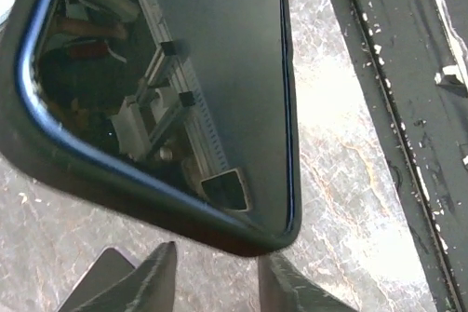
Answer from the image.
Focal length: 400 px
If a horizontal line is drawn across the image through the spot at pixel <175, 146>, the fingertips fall below it.
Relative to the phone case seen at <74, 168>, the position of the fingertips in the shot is lower.
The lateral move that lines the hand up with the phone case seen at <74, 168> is 21 millimetres to the left.
